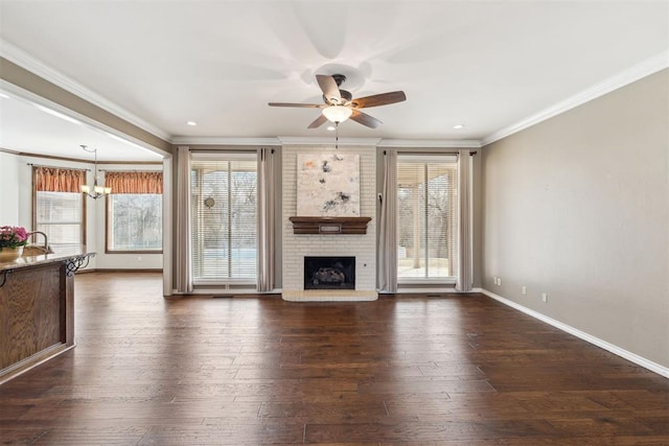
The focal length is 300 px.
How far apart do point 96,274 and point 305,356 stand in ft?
23.3

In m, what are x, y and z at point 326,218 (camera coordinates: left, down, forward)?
(0.13, -0.07, 5.21)

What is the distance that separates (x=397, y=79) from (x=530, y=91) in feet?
5.18

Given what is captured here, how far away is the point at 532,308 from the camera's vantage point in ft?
14.0

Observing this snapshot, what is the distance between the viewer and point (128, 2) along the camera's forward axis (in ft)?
6.54

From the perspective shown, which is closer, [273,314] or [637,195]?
[637,195]

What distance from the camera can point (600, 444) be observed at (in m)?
1.83

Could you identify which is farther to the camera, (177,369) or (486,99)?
(486,99)

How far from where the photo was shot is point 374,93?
132 inches

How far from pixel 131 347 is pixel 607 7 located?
500 centimetres

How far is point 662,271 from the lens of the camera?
2.66 metres

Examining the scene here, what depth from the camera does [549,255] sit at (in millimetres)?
3955

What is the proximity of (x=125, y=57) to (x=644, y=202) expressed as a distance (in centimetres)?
486

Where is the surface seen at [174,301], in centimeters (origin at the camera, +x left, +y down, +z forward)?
(266, 130, 503)

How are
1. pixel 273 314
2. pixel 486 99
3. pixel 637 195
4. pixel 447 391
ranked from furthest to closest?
pixel 273 314, pixel 486 99, pixel 637 195, pixel 447 391

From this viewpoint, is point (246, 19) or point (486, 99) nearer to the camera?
point (246, 19)

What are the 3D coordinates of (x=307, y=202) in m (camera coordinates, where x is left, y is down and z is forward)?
(0.47, -0.37, 5.32)

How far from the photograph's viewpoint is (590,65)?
2.78 metres

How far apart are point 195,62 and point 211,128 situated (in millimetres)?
2209

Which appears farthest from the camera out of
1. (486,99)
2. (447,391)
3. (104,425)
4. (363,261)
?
(363,261)

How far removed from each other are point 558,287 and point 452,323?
1389 mm

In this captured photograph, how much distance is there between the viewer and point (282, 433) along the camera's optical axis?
192 centimetres

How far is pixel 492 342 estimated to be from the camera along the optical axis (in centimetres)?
334
